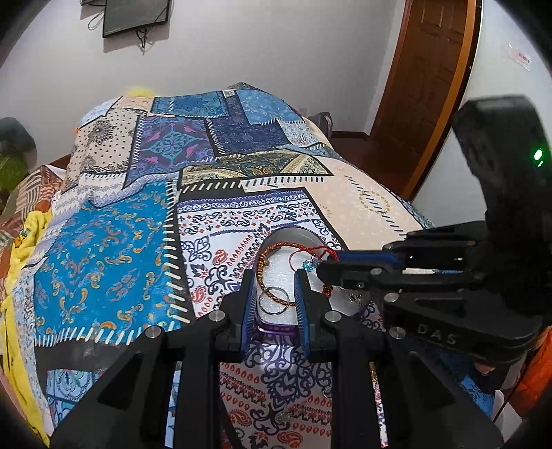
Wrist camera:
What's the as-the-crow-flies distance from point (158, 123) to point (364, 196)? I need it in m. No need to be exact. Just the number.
0.53

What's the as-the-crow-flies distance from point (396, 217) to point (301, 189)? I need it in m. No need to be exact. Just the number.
0.15

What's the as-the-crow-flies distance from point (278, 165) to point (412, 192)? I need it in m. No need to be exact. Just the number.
1.11

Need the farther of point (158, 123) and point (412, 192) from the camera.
point (412, 192)

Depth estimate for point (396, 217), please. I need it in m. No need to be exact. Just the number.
0.29

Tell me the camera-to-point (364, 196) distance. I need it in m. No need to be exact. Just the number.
0.31

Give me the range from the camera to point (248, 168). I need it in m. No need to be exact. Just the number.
0.30

